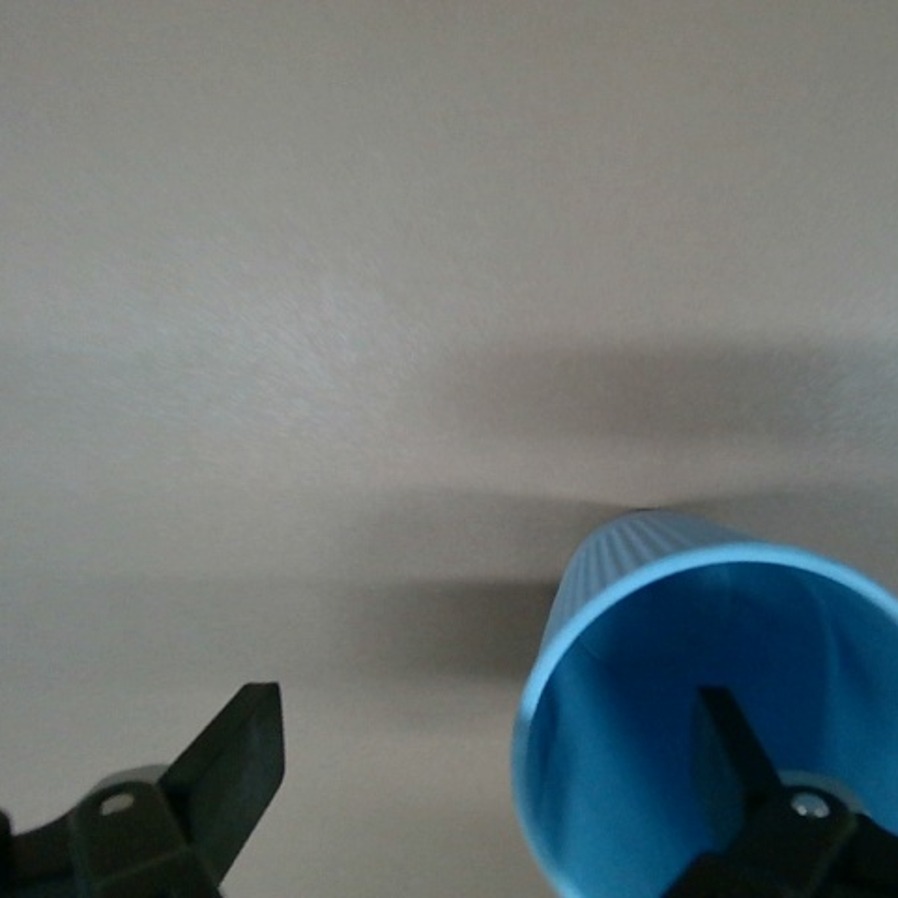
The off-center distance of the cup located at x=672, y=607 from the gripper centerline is 6 centimeters right.
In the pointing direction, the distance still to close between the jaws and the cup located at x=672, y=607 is 7 centimeters.
